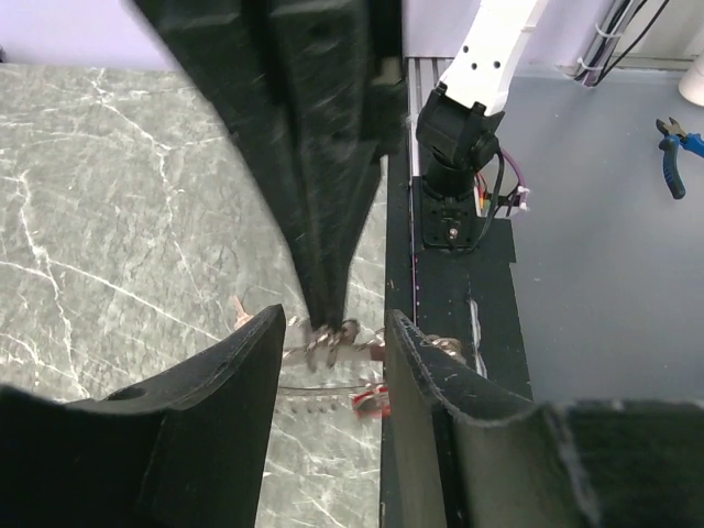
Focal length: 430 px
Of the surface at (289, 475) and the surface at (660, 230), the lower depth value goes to the surface at (289, 475).
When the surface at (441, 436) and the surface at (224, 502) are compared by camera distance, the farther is the surface at (224, 502).
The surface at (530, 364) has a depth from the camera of 0.456 meters.
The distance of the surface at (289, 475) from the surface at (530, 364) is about 0.271 meters.
